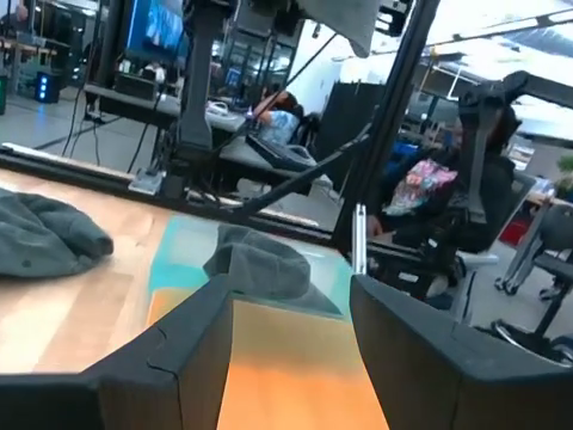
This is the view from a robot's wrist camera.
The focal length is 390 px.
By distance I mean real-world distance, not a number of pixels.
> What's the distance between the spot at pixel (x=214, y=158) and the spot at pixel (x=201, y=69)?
453 mm.
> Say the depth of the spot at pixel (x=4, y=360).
288 mm.
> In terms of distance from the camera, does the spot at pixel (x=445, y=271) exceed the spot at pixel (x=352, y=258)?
Yep.
